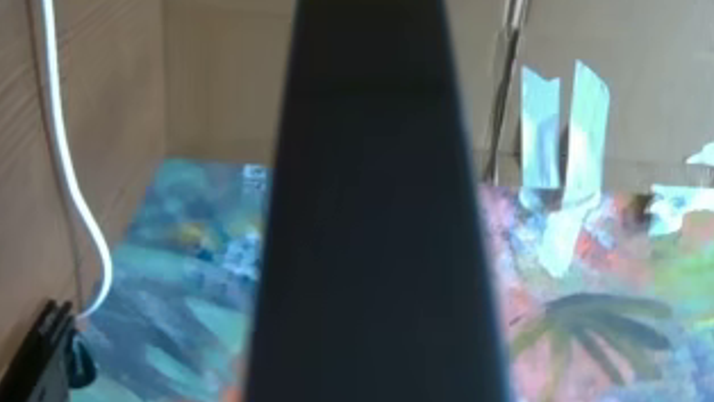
whats closer to the camera point (567, 57) or point (1, 203) point (1, 203)
Can you tell how far point (194, 26) is from the camera (centimeters)? Number only. 91.2
From the camera, how far is point (110, 176) (centimeters)? Number only. 75.5
Tell me the distance from the camera to point (89, 126). (Unit: centimeters) Number only. 67.9
Can you estimate how far point (89, 126) is from point (110, 176) (centimeters)? Number only. 8.7
Point (194, 26) is how far from point (567, 57) (centimeters)? Number only. 47.4
Find the distance between point (1, 203) and point (26, 294). (Unit: centimeters) Number only. 8.8
How far away does point (26, 294) sit from the point where this was shot (centimeters)? Number only. 56.7
